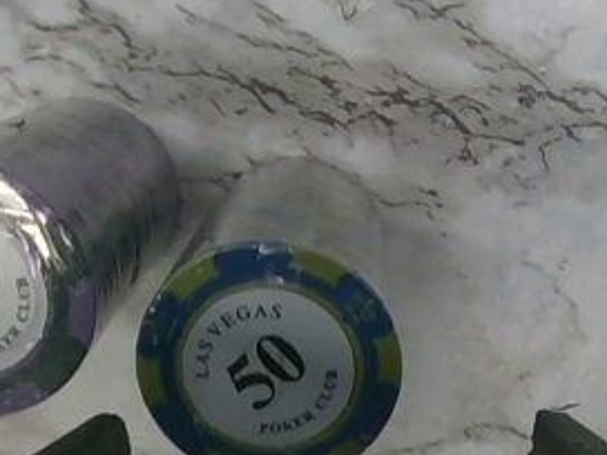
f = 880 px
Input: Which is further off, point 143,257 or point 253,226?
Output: point 143,257
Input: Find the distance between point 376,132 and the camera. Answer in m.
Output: 0.186 m
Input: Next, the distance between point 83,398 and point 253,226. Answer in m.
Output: 0.091 m
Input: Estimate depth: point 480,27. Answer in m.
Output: 0.179 m
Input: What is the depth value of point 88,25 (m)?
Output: 0.184 m
